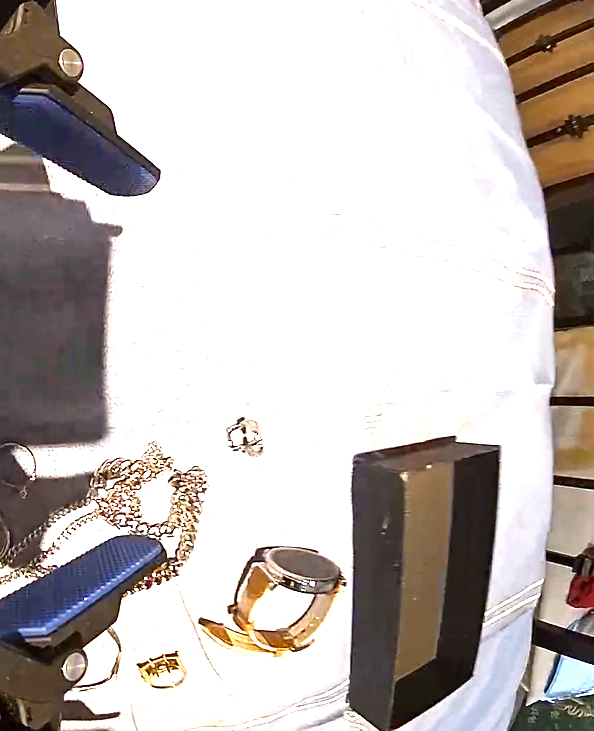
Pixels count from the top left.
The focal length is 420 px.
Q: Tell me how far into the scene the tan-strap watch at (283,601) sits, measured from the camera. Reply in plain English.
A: Along the camera's viewing axis, the tan-strap watch at (283,601) is 21.1 cm out.
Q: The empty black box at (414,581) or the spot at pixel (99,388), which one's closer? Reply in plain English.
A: Between the spot at pixel (99,388) and the empty black box at (414,581), the one more in the foreground is the spot at pixel (99,388).
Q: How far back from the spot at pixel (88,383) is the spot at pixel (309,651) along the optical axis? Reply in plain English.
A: In this image, the spot at pixel (309,651) is behind the spot at pixel (88,383) by roughly 5.6 cm.
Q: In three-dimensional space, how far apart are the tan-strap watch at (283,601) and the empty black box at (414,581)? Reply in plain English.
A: The tan-strap watch at (283,601) and the empty black box at (414,581) sit about 10.7 cm from each other.
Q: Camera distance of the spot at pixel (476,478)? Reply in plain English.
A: From the viewpoint of this photo, the spot at pixel (476,478) is 26.5 cm away.
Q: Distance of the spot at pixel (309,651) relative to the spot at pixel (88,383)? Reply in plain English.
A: The distance from the spot at pixel (88,383) to the spot at pixel (309,651) is 20.2 cm.
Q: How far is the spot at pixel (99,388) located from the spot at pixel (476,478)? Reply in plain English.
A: Taking depth into account, the spot at pixel (99,388) and the spot at pixel (476,478) are 24.0 cm apart.
